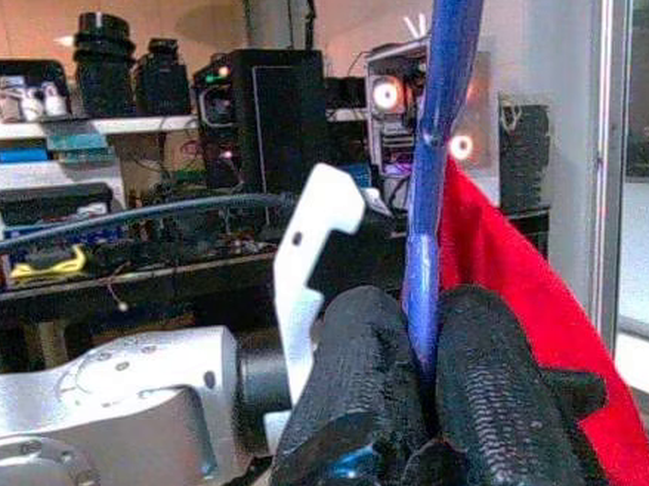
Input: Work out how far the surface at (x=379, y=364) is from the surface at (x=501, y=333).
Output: 1.7 centimeters.
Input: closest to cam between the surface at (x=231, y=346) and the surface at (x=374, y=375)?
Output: The surface at (x=374, y=375).
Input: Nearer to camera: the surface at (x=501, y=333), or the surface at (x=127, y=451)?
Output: The surface at (x=501, y=333).
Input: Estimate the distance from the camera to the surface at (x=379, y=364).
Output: 6.9 centimeters.
